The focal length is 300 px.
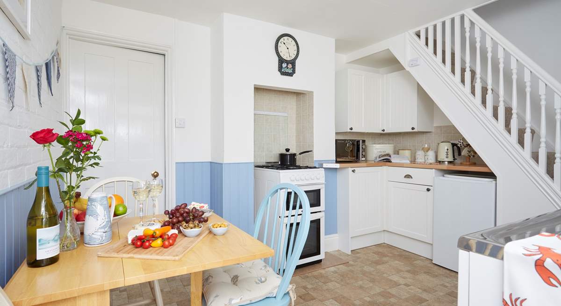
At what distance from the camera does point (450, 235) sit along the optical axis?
285 centimetres

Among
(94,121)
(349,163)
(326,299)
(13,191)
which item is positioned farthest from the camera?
(349,163)

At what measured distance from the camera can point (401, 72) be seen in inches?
151

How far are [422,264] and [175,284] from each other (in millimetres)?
2360

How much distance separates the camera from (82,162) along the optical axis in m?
1.14

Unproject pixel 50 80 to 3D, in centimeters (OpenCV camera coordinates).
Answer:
(-151, -48, 198)

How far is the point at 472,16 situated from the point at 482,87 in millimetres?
855

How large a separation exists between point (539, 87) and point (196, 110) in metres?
3.05

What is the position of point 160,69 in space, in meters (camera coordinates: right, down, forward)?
(-1.23, -0.86, 3.09)

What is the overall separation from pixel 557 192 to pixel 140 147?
357 cm

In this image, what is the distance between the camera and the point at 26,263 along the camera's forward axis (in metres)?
0.98

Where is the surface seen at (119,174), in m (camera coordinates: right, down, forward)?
(-1.54, 0.21, 2.88)

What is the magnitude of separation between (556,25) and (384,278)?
2.86 metres

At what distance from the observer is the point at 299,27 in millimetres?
3285

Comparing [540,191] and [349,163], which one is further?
[349,163]

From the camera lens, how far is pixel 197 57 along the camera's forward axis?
316 centimetres

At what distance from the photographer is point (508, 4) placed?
10.3ft

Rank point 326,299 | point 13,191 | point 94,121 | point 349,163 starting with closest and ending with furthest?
point 13,191 → point 326,299 → point 94,121 → point 349,163

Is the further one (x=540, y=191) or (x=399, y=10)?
(x=399, y=10)

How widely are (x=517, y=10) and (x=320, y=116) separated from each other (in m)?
2.27

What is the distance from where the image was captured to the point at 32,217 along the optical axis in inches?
37.8

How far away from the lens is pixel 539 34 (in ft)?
9.73
